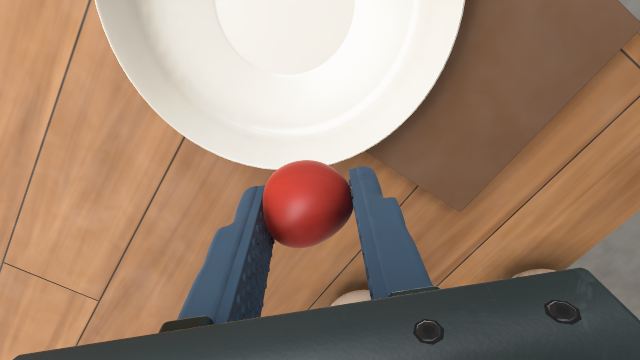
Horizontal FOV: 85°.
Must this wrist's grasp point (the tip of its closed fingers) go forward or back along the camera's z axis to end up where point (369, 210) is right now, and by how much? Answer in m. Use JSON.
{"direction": "back", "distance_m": 0.039}

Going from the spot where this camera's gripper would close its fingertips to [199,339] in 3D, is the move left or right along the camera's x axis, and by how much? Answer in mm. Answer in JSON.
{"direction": "left", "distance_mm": 18}

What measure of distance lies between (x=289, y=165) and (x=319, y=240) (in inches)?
1.23

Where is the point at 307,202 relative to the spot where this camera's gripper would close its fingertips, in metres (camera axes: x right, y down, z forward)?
(-0.001, 0.001, -0.030)

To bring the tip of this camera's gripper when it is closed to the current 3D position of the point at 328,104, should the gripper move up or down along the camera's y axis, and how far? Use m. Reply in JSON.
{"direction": "up", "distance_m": 0.085}

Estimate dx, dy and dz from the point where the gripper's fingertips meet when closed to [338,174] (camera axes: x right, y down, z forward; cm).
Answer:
(1.1, -0.9, -1.5)

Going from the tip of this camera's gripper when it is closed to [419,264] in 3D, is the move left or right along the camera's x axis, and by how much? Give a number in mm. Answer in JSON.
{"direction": "right", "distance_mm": 29}

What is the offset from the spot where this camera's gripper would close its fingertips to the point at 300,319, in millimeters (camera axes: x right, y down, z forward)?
(0, 18, -89)

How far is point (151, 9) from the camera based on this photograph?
1.033 feet

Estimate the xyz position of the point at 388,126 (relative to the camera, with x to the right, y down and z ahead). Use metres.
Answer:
(0.065, -0.051, 0.329)

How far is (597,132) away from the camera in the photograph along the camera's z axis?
0.393 metres

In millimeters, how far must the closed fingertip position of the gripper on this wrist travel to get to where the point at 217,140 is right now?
219

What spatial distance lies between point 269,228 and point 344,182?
3.4 centimetres

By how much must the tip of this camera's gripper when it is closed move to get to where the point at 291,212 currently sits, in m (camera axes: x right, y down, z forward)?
(-0.006, 0.004, -0.030)

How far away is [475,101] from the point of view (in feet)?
1.183

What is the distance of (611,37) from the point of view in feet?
1.097

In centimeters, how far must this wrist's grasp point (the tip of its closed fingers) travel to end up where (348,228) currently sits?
30.3

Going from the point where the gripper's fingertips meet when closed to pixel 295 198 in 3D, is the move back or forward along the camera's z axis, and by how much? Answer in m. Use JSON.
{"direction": "back", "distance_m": 0.029}

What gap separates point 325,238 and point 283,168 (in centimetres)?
3.2

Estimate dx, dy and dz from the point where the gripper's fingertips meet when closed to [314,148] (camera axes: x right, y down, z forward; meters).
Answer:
(-0.002, -0.039, 0.200)
